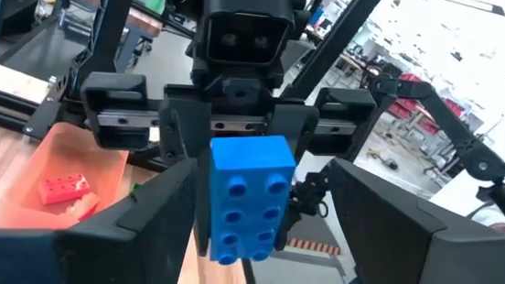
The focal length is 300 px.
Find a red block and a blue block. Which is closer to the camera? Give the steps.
Red block: at (64, 188), depth ≈ 45.1 cm
Blue block: at (253, 163), depth ≈ 11.4 cm
Compare the depths: 11.4 < 45.1
Closer to the camera: blue block
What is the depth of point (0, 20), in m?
1.35
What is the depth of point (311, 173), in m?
0.80
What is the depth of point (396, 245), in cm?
7.0
